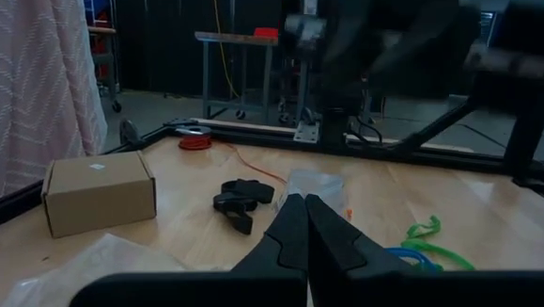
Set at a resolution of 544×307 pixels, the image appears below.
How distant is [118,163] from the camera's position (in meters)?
0.39

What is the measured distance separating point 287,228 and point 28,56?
4.226 feet

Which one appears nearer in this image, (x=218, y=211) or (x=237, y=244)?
(x=237, y=244)

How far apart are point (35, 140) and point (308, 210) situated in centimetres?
127.9

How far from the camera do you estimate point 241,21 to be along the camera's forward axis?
4.37 meters

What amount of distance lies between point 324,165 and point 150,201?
323 mm

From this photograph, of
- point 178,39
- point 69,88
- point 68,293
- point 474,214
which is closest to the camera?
point 68,293

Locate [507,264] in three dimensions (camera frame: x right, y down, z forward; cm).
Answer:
(25.8, 12.1, 32.1)

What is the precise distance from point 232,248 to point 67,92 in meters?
1.13

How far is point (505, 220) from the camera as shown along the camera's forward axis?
41.3 centimetres

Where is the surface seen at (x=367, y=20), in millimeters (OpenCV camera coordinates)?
(60, -84, 190)

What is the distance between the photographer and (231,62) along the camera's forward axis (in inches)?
145.57

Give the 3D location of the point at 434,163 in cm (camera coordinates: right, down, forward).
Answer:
(32.8, 2.0, 60.2)

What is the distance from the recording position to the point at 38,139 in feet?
3.52

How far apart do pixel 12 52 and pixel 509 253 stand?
4.301 ft

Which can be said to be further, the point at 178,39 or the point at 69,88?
the point at 178,39

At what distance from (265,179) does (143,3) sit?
4894 mm

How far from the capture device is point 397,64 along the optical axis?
5.96 inches

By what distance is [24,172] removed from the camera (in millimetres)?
1035

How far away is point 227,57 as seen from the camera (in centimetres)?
368.9

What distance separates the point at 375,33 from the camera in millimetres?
210

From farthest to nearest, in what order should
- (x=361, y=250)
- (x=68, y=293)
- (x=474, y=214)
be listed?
(x=474, y=214) → (x=68, y=293) → (x=361, y=250)
